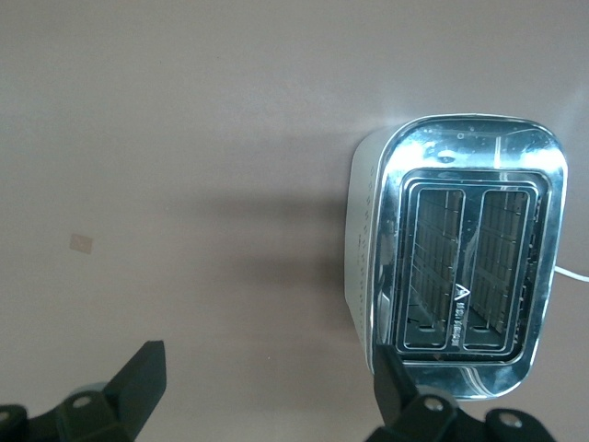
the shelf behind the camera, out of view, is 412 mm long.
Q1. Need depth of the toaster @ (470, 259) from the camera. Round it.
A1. 30 cm

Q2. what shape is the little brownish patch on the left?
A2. roughly rectangular

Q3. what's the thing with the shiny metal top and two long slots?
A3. it's a toaster.

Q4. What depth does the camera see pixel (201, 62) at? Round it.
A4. 44 cm

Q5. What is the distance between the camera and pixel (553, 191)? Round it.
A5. 28 cm

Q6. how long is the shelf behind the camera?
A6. 412 mm

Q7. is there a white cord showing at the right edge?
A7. yes, there is

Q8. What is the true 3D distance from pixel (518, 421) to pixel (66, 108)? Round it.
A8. 53 cm

